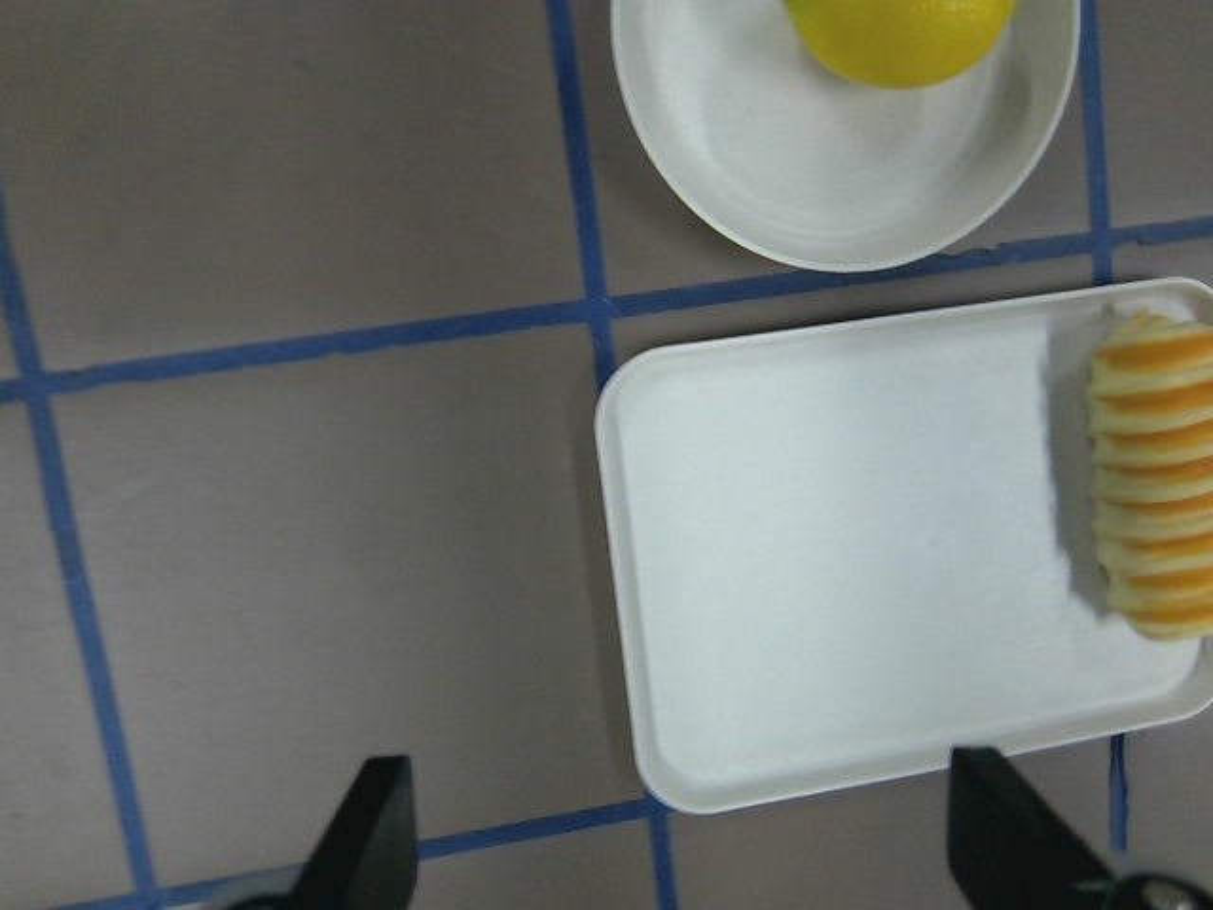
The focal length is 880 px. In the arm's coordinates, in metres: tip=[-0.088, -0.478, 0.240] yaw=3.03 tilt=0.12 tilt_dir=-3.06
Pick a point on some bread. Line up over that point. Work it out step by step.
Bread: pixel (1151, 370)
Going straight down, the gripper lands at: (575, 536)
Gap right in the image ≈ 0.251 m
Gap up in the image ≈ 0.069 m
Image right, in the arm's axes = (cos(yaw), sin(yaw)) = (cos(3.03), sin(3.03)) = (-0.994, 0.111)
Image up, in the arm's axes = (-sin(yaw), cos(yaw)) = (-0.111, -0.994)
Move = gap right × image right + gap up × image up = 0.251 × (-0.994, 0.111) + 0.069 × (-0.111, -0.994) = (-0.257, -0.041) m
New position = tip + move = (-0.088, -0.478) + (-0.257, -0.041) = (-0.345, -0.519) m
Length of the move = √((-0.257)² + (-0.041)²) = 0.260 m
Lined up before the move (within 0.02 m)? 0.260 ≥ 0.02, so no
